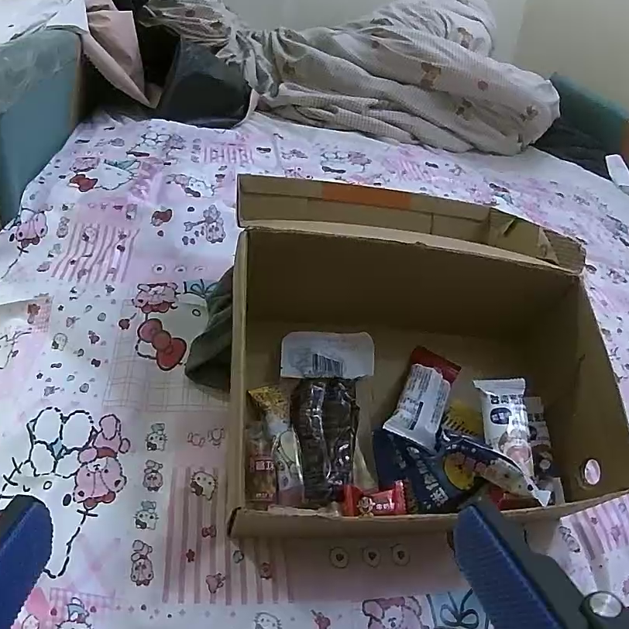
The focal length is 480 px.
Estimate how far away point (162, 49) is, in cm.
83.7
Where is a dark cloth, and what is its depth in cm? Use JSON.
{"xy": [214, 341], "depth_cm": 37.9}
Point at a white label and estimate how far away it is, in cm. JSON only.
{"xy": [328, 354], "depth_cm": 35.7}
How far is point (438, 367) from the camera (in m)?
0.369
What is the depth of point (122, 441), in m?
0.341
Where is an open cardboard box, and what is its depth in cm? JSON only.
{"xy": [412, 280], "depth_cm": 34.1}
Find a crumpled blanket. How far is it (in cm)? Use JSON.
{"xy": [389, 78], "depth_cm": 89.1}
